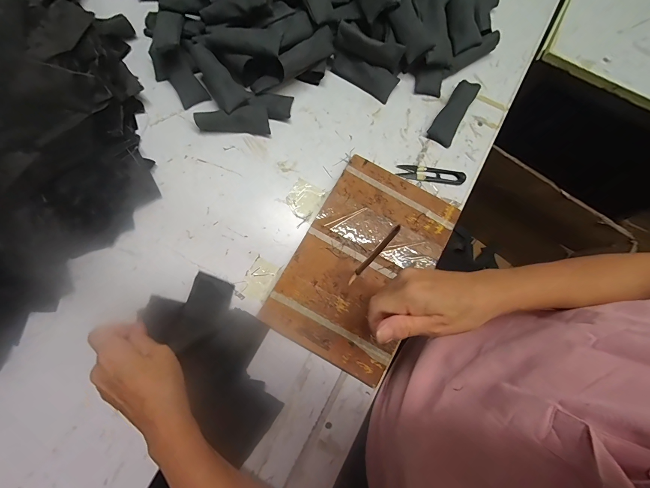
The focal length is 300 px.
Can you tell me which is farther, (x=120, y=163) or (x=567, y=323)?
(x=120, y=163)

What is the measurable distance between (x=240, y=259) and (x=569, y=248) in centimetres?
95.8

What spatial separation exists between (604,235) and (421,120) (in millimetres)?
656

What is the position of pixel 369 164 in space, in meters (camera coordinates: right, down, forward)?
(0.065, -0.117, 0.440)

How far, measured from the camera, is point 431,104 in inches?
18.73

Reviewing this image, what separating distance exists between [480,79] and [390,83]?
0.15 metres

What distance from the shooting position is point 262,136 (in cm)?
45.2

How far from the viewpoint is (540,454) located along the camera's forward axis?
198 mm

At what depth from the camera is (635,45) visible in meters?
0.50

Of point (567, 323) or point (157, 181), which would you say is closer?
point (567, 323)

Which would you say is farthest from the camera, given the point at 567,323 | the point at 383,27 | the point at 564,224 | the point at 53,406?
the point at 564,224

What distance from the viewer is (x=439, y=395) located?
321 mm

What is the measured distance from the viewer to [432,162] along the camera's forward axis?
0.46m

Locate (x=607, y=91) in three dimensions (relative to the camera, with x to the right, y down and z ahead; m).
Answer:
(0.474, -0.256, 0.498)

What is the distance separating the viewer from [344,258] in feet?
1.34

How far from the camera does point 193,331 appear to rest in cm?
35.1

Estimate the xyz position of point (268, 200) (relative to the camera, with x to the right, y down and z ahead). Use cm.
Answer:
(-8.2, -6.4, 43.5)

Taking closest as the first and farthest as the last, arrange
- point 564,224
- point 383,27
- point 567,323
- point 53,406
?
1. point 567,323
2. point 53,406
3. point 383,27
4. point 564,224

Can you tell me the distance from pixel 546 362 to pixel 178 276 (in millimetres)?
422

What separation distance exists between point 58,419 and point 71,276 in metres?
0.18

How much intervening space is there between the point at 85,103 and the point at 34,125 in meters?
0.07

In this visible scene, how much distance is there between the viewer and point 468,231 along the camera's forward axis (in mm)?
1174

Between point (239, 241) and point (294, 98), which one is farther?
point (294, 98)
